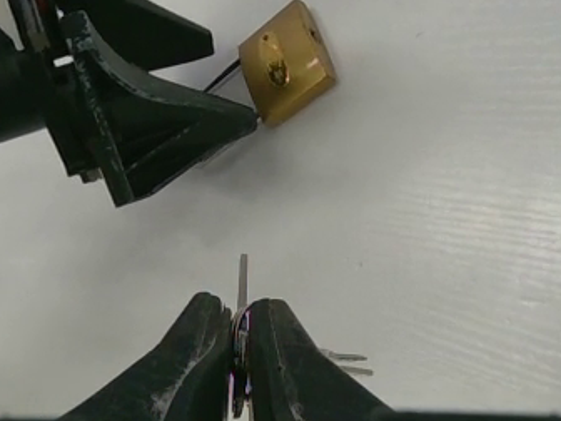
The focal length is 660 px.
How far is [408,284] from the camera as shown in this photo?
29.4 centimetres

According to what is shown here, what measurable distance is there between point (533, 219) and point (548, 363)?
57mm

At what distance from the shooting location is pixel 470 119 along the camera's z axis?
0.29 m

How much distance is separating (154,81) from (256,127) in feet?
0.22

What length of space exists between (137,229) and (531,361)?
0.26 m

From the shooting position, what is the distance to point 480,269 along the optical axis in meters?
0.28

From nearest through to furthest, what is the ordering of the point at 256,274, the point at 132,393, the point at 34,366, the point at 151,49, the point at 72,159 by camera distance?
the point at 132,393
the point at 72,159
the point at 256,274
the point at 151,49
the point at 34,366

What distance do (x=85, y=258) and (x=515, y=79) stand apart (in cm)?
30.0

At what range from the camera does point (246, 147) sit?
374 millimetres

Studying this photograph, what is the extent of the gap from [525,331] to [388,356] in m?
0.06

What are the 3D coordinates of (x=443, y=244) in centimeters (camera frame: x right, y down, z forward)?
(7.1, 1.5, 28.8)

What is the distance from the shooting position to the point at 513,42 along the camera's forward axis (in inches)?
11.37

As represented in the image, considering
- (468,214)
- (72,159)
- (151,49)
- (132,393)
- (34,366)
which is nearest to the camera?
(132,393)

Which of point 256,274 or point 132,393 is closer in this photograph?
point 132,393

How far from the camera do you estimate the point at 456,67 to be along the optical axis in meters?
0.30

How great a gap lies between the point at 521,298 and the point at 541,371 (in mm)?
29

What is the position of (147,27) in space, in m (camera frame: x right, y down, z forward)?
(-0.074, -0.102, 0.364)

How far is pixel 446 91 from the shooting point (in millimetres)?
304

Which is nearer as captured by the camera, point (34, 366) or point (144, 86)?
point (144, 86)

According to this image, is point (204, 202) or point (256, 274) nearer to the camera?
point (256, 274)

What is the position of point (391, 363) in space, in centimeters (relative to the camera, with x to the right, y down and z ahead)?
(4.9, 6.8, 29.0)

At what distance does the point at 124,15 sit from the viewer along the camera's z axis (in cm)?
35.3

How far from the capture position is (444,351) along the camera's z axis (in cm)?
27.7
